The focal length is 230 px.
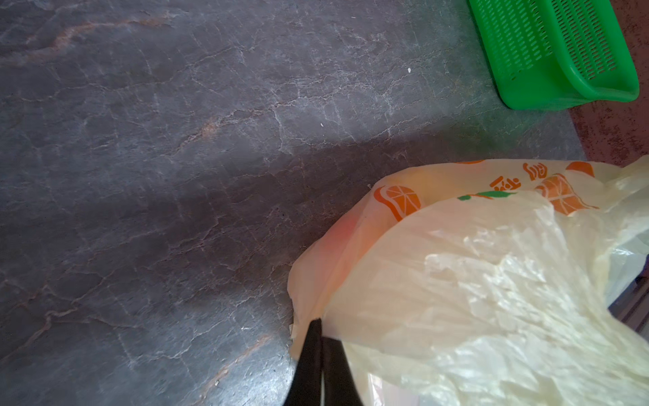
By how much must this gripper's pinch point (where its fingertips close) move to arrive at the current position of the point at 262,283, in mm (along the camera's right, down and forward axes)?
(-48, 12, 95)

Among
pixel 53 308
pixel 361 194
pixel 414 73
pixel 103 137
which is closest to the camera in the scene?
pixel 53 308

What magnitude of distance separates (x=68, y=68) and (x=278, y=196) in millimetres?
176

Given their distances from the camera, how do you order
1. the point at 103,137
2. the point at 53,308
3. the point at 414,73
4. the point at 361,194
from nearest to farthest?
the point at 53,308 → the point at 103,137 → the point at 361,194 → the point at 414,73

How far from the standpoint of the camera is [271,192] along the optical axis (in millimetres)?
207

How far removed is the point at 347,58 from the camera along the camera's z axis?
277 millimetres

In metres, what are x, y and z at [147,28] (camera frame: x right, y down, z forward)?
(-0.150, -0.138, 0.195)

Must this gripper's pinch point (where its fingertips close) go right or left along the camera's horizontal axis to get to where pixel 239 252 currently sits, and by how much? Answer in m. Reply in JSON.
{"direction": "left", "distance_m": 0.067}

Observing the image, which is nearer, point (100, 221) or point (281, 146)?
point (100, 221)

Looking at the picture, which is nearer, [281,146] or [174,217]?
[174,217]

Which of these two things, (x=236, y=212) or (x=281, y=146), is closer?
(x=236, y=212)

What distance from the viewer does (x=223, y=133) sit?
0.202 meters

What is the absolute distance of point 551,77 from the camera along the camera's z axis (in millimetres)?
319

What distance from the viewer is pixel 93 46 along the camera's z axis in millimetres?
177

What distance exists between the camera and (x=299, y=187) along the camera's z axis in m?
0.219

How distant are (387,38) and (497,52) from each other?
213 mm

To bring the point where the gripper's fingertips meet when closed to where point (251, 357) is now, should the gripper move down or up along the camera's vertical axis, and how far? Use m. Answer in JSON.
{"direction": "down", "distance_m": 0.061}

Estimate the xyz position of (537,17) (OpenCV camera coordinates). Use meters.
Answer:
(0.303, -0.242, 0.320)

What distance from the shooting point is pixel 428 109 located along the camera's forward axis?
31.7 cm

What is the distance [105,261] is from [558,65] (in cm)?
53.1

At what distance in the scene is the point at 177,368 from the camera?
0.157 m

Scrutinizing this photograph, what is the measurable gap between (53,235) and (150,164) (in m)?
0.069

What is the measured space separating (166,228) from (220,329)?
82mm

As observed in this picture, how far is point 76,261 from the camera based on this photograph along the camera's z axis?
148 mm

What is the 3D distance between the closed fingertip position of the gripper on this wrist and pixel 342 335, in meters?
0.011

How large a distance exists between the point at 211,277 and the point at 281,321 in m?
0.065

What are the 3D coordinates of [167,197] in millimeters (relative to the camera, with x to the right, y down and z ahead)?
(-119, -3, 176)
